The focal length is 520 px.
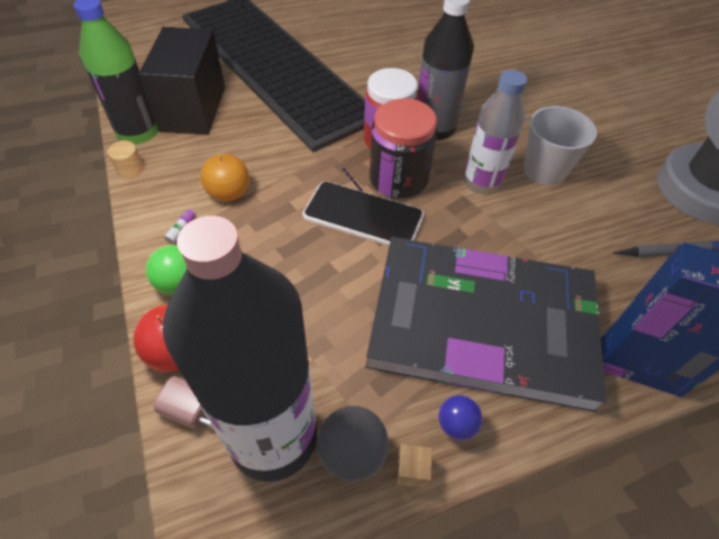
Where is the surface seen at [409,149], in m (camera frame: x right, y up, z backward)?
(0.061, 0.147, -0.641)

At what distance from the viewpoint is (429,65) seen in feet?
2.295

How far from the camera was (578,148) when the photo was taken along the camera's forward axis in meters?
0.668

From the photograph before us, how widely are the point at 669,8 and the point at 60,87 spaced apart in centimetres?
221.0

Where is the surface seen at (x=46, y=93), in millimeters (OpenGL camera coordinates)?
(-1294, 727, -2161)

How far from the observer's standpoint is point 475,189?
0.720 meters

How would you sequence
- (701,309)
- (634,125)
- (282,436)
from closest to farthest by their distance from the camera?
(282,436) < (701,309) < (634,125)

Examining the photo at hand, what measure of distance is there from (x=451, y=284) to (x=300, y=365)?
290mm

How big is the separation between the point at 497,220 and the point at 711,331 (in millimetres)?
292

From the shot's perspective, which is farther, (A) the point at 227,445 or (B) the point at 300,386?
(A) the point at 227,445

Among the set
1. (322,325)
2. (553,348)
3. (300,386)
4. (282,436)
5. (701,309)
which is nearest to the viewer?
(300,386)

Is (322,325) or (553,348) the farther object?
(322,325)

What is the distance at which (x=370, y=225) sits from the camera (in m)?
0.674

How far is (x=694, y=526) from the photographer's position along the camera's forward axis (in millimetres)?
1258

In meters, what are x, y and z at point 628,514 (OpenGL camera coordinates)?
(0.654, -0.596, -1.269)

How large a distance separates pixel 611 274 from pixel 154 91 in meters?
0.652

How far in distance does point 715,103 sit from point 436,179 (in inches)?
13.46

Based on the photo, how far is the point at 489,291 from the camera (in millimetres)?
598

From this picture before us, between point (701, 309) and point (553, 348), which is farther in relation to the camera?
point (553, 348)

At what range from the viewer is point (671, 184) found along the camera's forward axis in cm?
71.0

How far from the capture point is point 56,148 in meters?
1.970

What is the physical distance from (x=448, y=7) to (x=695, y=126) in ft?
1.529

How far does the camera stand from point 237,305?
0.945 feet
